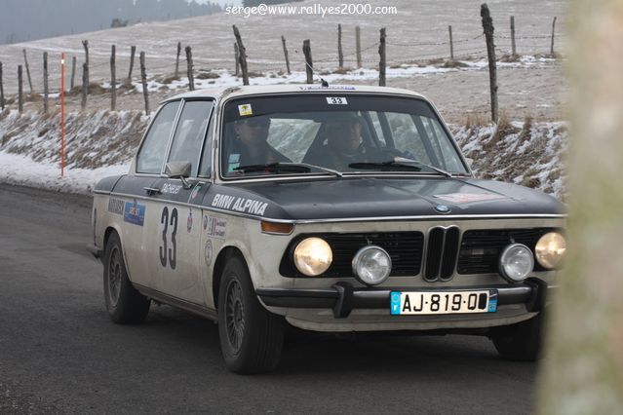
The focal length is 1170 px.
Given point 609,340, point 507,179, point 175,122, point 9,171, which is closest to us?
point 609,340

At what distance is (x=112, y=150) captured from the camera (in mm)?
30344

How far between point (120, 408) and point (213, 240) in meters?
1.36

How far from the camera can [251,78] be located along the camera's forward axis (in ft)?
176

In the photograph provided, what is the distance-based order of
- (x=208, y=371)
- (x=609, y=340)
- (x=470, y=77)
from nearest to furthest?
(x=609, y=340), (x=208, y=371), (x=470, y=77)

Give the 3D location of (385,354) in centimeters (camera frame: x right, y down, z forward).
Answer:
(42, 82, 659)

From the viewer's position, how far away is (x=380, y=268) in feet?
17.9

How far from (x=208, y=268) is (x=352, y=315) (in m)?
1.07

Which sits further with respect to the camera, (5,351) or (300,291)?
(5,351)

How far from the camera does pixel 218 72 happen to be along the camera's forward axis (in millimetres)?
61125

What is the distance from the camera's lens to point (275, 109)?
6910mm

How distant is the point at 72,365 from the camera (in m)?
6.20

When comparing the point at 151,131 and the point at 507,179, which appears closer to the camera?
the point at 151,131

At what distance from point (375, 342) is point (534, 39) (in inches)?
2640

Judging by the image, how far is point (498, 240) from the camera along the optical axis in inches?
227

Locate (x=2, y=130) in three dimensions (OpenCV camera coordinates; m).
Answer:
(-11.19, -2.81, 42.47)

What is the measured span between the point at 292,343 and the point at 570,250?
4911 millimetres

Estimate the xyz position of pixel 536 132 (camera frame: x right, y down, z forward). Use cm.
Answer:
(337, -111, 1753)

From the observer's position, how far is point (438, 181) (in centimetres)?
661

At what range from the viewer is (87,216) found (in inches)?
669

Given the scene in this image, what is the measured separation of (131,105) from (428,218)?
42028 mm

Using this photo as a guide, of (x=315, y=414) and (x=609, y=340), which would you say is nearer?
(x=609, y=340)

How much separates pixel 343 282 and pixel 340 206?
0.38m
